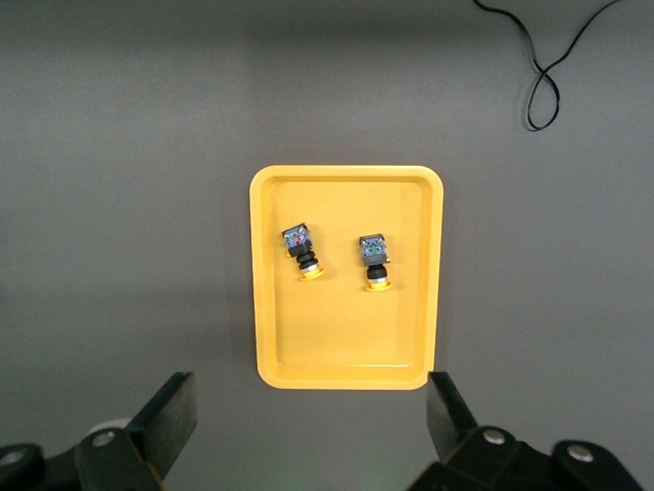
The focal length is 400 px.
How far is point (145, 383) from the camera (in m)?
0.639
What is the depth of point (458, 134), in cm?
55.0
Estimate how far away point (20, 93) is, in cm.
55.4
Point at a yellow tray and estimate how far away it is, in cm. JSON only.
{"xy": [328, 332], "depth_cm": 61.3}
